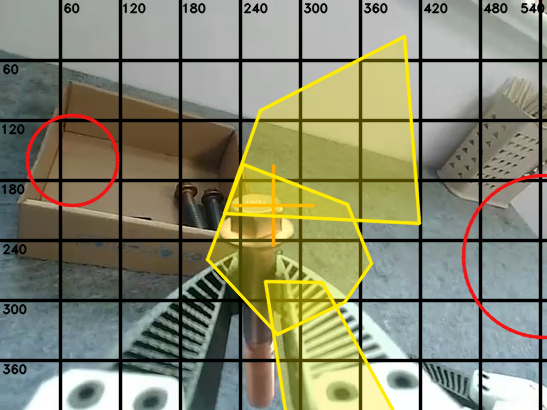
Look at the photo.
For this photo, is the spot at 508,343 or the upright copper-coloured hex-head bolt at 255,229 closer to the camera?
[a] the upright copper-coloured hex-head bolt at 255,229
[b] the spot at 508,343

[a]

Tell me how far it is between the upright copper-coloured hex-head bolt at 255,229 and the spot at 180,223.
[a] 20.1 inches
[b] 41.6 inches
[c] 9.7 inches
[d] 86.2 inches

[c]

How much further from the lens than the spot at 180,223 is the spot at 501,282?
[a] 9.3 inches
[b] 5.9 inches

[b]

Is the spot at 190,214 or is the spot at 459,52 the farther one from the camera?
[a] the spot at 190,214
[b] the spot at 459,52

[b]

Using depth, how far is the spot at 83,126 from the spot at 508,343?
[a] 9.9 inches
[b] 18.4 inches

[b]

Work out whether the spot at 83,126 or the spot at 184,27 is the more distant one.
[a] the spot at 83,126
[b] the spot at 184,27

[b]

